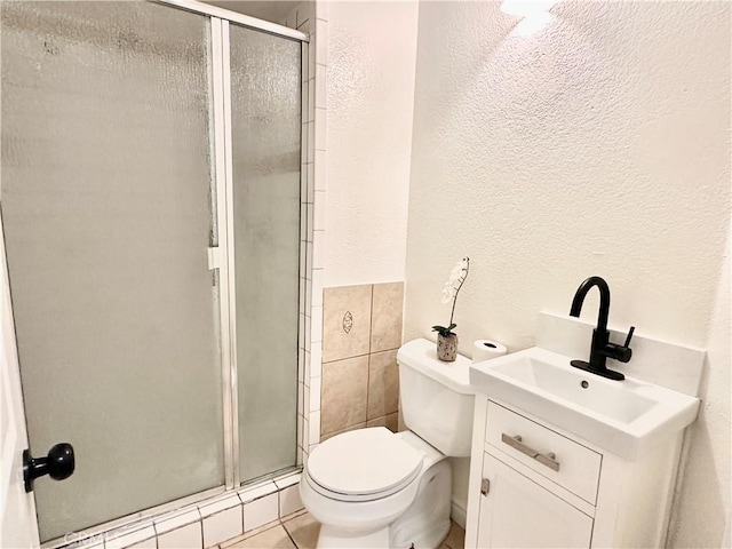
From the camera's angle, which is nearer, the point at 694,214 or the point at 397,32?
the point at 694,214

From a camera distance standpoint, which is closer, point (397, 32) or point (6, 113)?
point (6, 113)

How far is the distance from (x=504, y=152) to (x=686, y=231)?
24.2 inches

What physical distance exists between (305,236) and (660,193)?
1174 millimetres

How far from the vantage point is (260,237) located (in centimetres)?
163

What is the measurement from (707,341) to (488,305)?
659 mm

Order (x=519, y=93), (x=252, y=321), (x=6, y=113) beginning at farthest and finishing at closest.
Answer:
(x=252, y=321) → (x=519, y=93) → (x=6, y=113)

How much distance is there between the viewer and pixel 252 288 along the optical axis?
5.41 ft

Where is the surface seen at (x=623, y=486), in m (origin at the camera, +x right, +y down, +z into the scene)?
(0.57, 0.47, 0.90)

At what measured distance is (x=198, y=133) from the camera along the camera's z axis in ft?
4.72

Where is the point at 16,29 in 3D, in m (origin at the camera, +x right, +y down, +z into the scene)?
(-0.98, -0.69, 1.15)

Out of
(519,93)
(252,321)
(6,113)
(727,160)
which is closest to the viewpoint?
(727,160)

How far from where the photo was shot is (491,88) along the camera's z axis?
1486mm

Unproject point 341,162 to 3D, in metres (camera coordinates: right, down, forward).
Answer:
(-0.10, -0.45, 1.65)

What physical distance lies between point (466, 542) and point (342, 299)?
957 millimetres

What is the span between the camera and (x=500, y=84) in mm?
1456

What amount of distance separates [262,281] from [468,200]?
882 mm

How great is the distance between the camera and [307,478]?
1.37 metres

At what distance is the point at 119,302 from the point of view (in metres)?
1.39

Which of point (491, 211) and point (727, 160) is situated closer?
point (727, 160)

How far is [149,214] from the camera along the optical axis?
1399 mm

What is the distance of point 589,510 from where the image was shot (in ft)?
3.15

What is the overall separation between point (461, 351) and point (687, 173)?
3.15ft
